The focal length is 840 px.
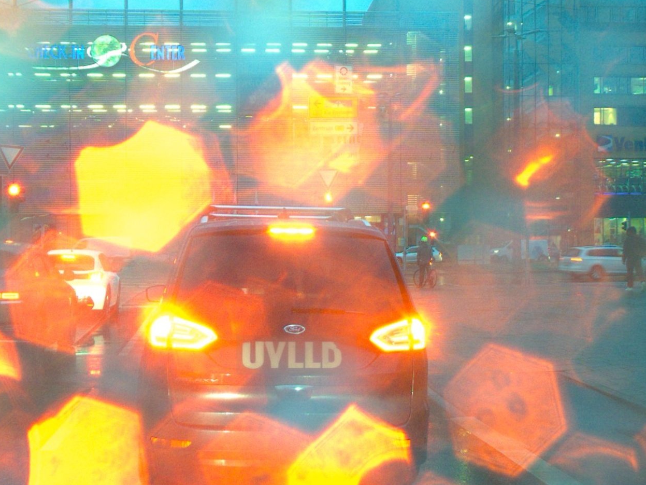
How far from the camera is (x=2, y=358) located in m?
9.58

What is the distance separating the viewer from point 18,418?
375 inches

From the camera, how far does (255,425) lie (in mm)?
4621

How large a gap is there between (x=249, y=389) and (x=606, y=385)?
6084 millimetres

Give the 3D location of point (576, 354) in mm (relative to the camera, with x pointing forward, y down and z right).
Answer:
(11365, 1422, 3381)

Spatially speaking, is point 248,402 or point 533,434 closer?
point 248,402

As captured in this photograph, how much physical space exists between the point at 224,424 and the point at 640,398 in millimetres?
5586

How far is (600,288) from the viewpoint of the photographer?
26096mm

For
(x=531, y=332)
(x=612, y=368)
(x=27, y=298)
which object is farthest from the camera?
(x=531, y=332)

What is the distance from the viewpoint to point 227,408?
4.64 m

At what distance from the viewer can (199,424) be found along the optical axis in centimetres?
467

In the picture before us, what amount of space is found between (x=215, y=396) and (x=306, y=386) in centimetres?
51

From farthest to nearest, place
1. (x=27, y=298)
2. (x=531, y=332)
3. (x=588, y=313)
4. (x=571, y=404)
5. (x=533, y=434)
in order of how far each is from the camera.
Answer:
1. (x=588, y=313)
2. (x=531, y=332)
3. (x=27, y=298)
4. (x=571, y=404)
5. (x=533, y=434)

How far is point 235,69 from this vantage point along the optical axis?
26780 mm

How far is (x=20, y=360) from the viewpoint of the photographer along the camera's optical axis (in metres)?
9.59

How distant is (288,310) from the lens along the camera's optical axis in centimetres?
471

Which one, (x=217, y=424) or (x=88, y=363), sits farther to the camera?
(x=88, y=363)

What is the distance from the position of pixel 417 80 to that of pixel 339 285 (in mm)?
23086

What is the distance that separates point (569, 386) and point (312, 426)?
5678 mm

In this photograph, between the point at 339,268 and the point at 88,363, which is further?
the point at 88,363

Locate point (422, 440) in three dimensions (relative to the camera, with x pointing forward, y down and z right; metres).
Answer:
(4.80, 1.07, 0.57)

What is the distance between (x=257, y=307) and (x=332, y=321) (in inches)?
17.0

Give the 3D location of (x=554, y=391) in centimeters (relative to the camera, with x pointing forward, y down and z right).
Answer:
(916, 153, 248)
